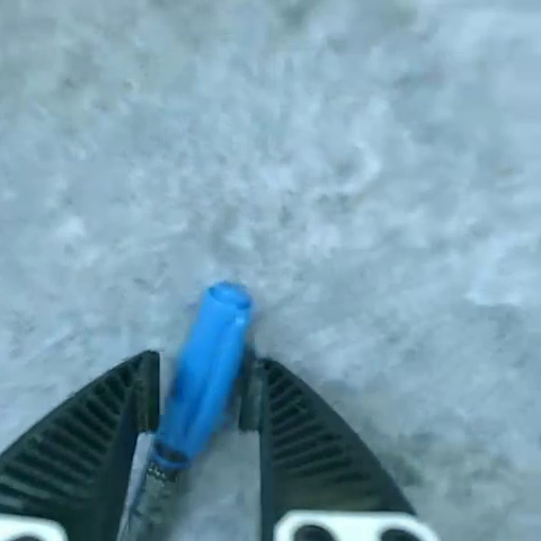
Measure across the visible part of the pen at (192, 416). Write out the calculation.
True size ≈ 1.3 cm
Edge pixels: (165, 408), (219, 425)
Size in pixels = √((219 − 165)² + (425 − 408)²) = 57 px
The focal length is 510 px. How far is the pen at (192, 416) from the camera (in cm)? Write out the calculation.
Distance = focal length × true size ÷ size in pixels = 510 × 1.3 ÷ 57 = 11.6 cm
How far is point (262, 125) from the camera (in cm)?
10.4
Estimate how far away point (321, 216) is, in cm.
10.8
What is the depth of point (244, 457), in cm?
13.1
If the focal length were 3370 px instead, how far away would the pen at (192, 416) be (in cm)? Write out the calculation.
Distance = focal length × true size ÷ size in pixels = 3370 × 1.3 ÷ 57 = 76.9 cm
